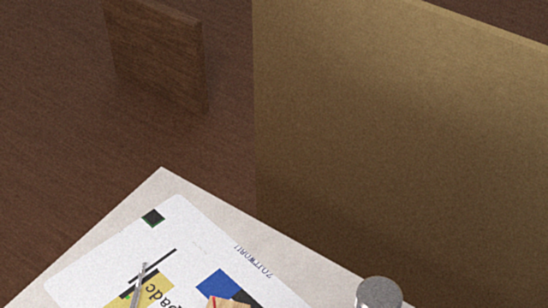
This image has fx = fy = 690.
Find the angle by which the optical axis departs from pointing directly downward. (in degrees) 44
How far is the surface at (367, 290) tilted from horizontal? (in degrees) 0
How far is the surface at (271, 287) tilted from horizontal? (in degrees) 0
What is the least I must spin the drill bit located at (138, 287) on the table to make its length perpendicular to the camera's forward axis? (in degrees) 85
